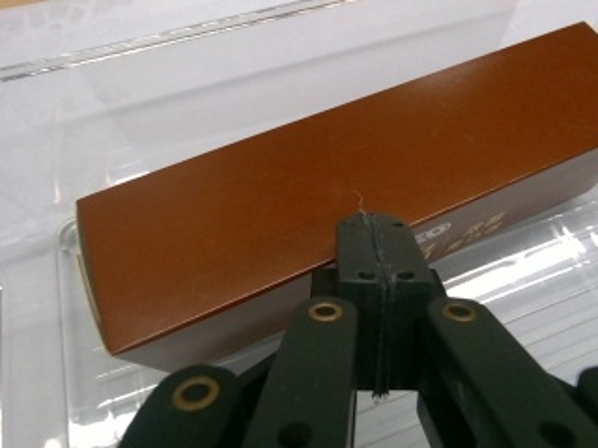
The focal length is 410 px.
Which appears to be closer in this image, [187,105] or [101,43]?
[187,105]

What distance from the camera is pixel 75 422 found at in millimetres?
149

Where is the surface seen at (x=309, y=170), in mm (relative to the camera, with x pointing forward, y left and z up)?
(114, -3, 15)

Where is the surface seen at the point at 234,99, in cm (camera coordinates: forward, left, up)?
(21.2, 3.3, 6.4)

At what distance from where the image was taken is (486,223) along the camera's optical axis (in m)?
0.143

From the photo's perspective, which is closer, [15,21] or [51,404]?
[51,404]

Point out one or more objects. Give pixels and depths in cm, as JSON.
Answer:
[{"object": "ribbed tray", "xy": [585, 252], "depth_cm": 16.2}, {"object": "brown box", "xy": [361, 178], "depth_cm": 11.2}]

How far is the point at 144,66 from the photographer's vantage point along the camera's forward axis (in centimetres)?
22.8

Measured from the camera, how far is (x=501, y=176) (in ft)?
0.354

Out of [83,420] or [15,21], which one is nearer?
[83,420]

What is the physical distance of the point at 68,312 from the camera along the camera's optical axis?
168 mm

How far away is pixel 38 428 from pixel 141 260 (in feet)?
0.312

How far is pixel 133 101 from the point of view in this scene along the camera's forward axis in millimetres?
216

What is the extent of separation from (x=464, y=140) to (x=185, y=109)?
0.146m

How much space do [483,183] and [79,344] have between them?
0.512 ft

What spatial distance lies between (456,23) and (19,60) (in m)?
0.248

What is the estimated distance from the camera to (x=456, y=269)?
0.534 feet

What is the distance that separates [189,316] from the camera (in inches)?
3.75
